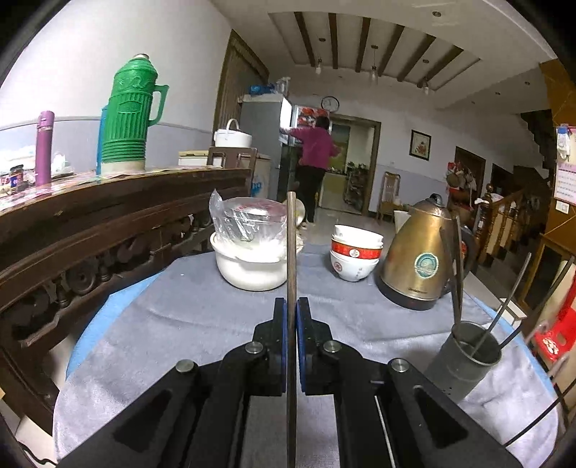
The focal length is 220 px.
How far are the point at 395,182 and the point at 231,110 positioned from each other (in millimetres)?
3299

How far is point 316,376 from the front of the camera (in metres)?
0.07

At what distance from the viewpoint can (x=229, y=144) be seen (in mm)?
1587

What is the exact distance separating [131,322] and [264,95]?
2931mm

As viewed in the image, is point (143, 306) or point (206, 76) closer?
point (143, 306)

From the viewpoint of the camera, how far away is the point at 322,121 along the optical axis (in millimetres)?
2605

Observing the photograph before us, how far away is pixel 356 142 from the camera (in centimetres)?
417.6

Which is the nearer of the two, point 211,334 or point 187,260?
point 211,334

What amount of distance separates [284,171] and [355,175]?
2.23m

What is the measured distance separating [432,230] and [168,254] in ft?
1.86

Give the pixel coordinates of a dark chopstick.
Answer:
(291,252)

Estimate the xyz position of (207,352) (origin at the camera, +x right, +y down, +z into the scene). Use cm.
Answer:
(-10.4, 13.7, 25.1)

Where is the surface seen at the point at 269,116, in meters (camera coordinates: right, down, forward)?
(-0.223, -1.641, 2.437)

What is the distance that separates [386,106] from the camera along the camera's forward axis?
11.397 ft

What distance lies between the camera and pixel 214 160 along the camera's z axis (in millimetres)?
1455

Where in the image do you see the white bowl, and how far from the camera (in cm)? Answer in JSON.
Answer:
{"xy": [251, 266], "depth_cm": 36.4}

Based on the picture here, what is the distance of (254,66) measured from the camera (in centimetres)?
247.2

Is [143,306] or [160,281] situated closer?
[143,306]

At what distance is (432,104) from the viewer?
3155 mm
